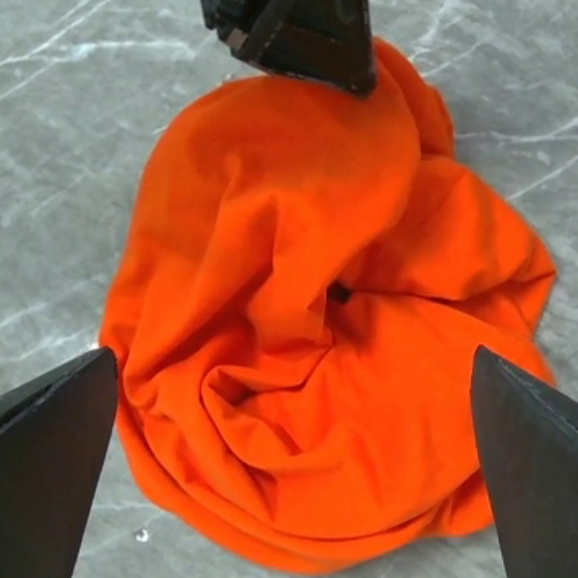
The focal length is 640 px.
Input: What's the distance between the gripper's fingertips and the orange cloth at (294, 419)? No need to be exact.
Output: around 0.18 m
